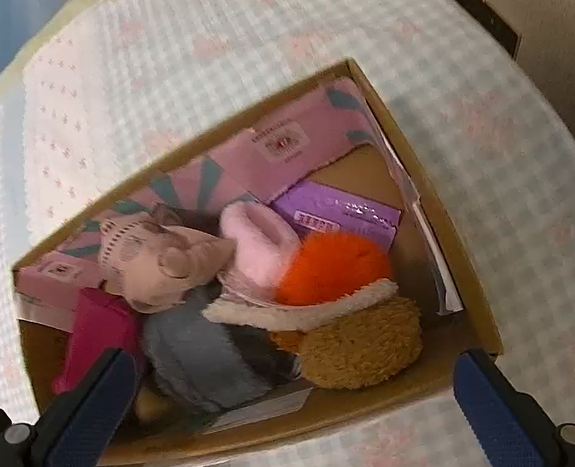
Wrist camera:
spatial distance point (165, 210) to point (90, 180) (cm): 18.3
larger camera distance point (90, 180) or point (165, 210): point (90, 180)
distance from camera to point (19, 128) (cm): 46.3
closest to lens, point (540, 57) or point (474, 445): point (474, 445)
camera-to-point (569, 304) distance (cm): 20.7
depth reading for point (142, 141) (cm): 36.0
